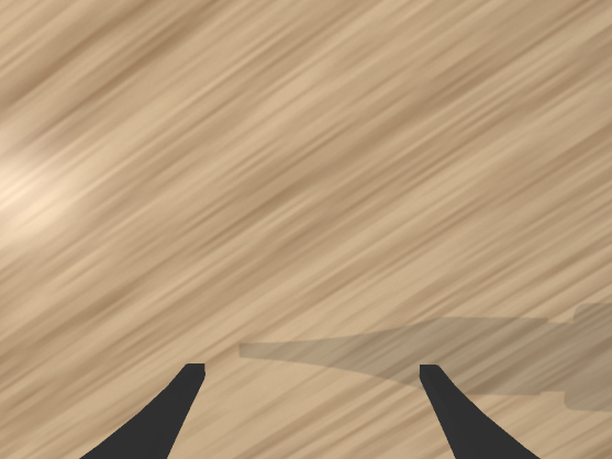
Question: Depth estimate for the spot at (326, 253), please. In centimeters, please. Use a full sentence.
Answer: Seen from the camera, the spot at (326, 253) lies at a depth of 12.8 cm.

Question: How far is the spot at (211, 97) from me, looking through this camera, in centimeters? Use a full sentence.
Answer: The distance from the camera to the spot at (211, 97) comes out to 12.2 cm.

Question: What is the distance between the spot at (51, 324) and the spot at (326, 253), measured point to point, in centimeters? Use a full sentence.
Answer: The actual distance between the spot at (51, 324) and the spot at (326, 253) is close to 9.0 cm.

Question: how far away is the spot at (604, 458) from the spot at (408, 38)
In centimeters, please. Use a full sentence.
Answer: The straight-line distance between the spot at (408, 38) and the spot at (604, 458) is 15.1 cm.

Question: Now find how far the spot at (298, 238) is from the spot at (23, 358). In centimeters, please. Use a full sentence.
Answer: The distance from the spot at (23, 358) to the spot at (298, 238) is 9.7 cm.

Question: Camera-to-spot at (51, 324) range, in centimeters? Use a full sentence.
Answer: The spot at (51, 324) has a depth from the camera of 13.4 cm.

